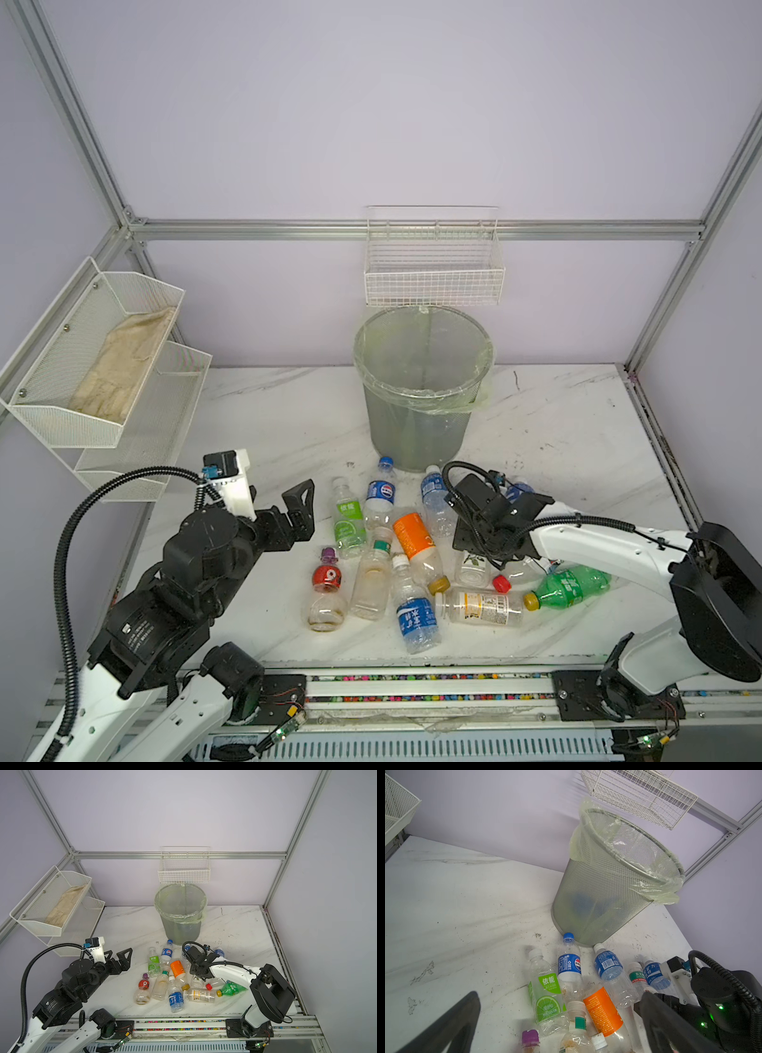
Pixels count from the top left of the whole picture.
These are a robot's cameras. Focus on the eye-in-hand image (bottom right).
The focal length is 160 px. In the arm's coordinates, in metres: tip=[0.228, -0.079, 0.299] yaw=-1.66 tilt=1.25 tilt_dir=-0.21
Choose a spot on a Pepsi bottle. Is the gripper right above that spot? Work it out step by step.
Pepsi bottle: at (569, 964)
Where the gripper would land: (503, 1051)
Gap right in the picture ≈ 0.110 m
Gap up in the picture ≈ 0.145 m
Picture right, in the arm's axes = (cos(yaw), sin(yaw)) = (cos(-1.66), sin(-1.66)) = (-0.089, -0.996)
Picture up, in the arm's axes = (-sin(yaw), cos(yaw)) = (0.996, -0.089)
Move = gap right × picture right + gap up × picture up = 0.110 × (-0.089, -0.996) + 0.145 × (0.996, -0.089) = (0.135, -0.122) m
Target = tip + move = (0.228, -0.079) + (0.135, -0.122) = (0.363, -0.201) m
Distance to move = √(0.135² + (-0.122)²) = 0.182 m
Lined up (within 0.02 m)? 0.182 ≥ 0.02, so no
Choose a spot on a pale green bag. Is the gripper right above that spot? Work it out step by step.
Pale green bag: at (668, 893)
Where the gripper would land: (503, 1051)
Gap right in the picture ≈ 0.235 m
Gap up in the picture ≈ 0.209 m
Picture right, in the arm's axes = (cos(yaw), sin(yaw)) = (cos(-1.66), sin(-1.66)) = (-0.089, -0.996)
Picture up, in the arm's axes = (-sin(yaw), cos(yaw)) = (0.996, -0.089)
Move = gap right × picture right + gap up × picture up = 0.235 × (-0.089, -0.996) + 0.209 × (0.996, -0.089) = (0.187, -0.253) m
Target = tip + move = (0.228, -0.079) + (0.187, -0.253) = (0.415, -0.332) m
Distance to move = √(0.187² + (-0.253)²) = 0.315 m
Lined up (within 0.02 m)? 0.315 ≥ 0.02, so no
